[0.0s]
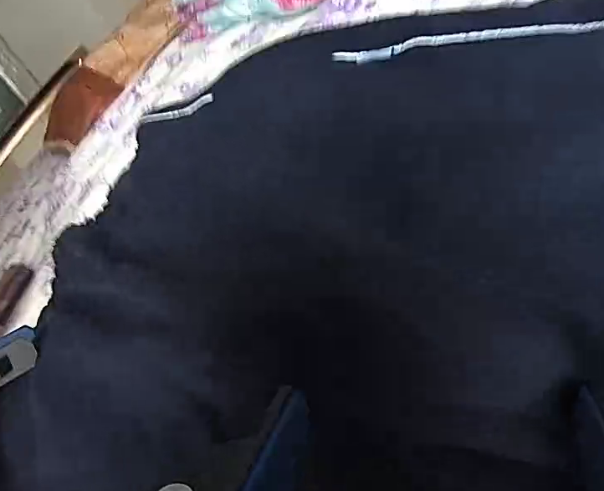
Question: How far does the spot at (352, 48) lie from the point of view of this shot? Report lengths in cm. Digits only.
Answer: 28.8

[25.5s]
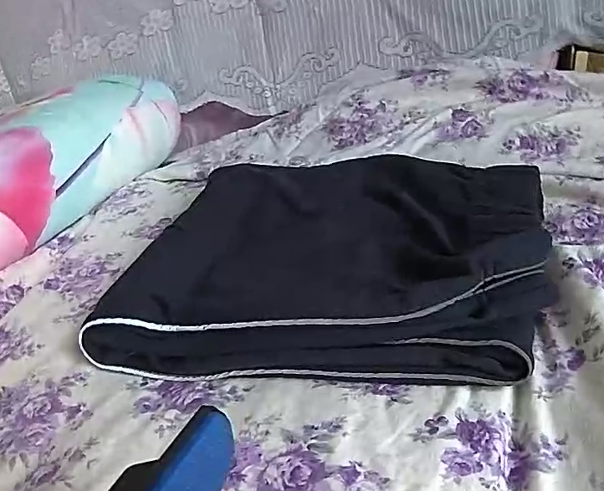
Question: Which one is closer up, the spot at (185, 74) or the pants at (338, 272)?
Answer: pants at (338, 272)

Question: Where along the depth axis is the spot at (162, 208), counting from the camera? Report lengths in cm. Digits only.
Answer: 49.5

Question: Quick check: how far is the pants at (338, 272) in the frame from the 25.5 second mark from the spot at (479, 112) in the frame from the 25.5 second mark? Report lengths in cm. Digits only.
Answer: 23.8

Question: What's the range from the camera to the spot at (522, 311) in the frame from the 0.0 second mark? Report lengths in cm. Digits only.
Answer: 12.1

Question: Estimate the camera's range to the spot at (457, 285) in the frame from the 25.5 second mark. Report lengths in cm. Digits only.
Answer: 24.7

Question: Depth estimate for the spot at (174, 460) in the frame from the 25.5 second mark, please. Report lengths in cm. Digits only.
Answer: 9.2

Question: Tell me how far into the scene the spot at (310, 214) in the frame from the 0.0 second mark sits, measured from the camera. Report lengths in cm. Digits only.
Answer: 19.6

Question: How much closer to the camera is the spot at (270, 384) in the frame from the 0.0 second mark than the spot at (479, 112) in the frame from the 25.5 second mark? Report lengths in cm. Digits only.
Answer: 26.3

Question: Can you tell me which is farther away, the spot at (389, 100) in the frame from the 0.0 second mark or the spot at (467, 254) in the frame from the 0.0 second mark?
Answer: spot at (389, 100) in the frame from the 0.0 second mark

